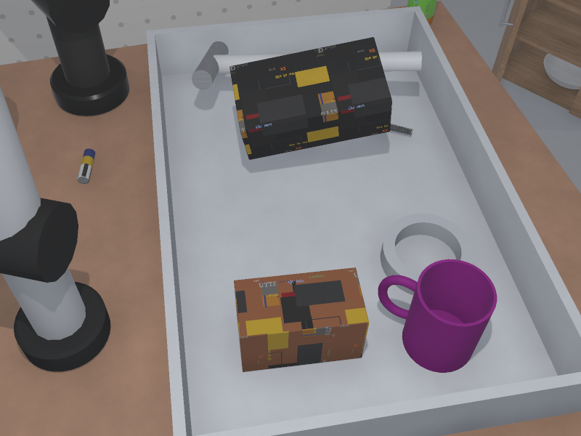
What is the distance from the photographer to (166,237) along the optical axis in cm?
69.3

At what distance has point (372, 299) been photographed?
734 mm

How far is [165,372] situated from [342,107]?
34.7 centimetres

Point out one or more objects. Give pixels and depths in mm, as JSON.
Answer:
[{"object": "mug", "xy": [450, 301], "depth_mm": 705}, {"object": "battery", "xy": [86, 166], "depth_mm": 840}, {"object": "box", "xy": [301, 319], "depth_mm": 632}]

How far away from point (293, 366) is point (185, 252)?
192mm

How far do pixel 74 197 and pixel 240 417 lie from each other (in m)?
0.362

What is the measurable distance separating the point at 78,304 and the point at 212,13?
779 millimetres

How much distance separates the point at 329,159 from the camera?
0.870 metres

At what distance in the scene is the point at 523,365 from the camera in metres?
0.686

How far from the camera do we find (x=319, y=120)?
74.9 cm

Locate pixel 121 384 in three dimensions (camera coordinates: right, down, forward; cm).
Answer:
(-17.2, 16.9, 66.9)

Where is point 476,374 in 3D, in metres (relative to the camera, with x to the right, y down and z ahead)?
(0.193, 0.162, 0.679)

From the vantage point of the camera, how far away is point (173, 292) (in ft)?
2.135

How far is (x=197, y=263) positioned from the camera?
2.496 ft

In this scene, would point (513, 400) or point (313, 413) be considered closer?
point (513, 400)

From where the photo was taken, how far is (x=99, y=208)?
0.814 metres

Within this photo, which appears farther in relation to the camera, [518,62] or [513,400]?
[518,62]
